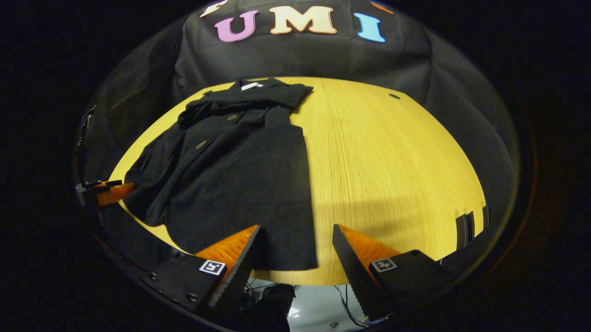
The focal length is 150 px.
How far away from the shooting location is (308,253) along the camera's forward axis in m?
0.136

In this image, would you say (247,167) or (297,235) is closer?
(297,235)

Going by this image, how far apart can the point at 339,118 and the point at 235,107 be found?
240mm

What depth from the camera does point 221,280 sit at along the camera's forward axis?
0.061 metres

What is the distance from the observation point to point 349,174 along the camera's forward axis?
196 millimetres

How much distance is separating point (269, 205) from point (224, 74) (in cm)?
98.4

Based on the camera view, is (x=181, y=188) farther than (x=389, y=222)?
Yes

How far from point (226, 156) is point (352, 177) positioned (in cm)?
19.0

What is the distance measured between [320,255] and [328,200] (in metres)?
0.073

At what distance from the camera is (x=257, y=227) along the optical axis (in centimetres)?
14.0

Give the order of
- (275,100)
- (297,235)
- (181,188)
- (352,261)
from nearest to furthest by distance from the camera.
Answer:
1. (352,261)
2. (297,235)
3. (181,188)
4. (275,100)

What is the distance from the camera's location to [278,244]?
5.59 inches

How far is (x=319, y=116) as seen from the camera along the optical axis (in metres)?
0.298

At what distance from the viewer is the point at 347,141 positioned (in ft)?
0.792

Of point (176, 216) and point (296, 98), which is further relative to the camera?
point (296, 98)

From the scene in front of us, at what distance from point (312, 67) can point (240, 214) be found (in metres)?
0.886

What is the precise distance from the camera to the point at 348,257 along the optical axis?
0.102 metres

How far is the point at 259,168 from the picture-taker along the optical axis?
0.204 m

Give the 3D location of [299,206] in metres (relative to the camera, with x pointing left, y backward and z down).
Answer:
(-0.008, -0.169, 0.033)

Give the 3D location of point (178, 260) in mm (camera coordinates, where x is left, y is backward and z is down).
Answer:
(75, -64, 60)

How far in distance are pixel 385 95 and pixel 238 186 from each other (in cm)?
63.2

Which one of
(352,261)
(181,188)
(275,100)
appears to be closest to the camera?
(352,261)

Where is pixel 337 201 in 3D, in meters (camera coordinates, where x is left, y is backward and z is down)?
(-0.053, -0.172, 0.028)
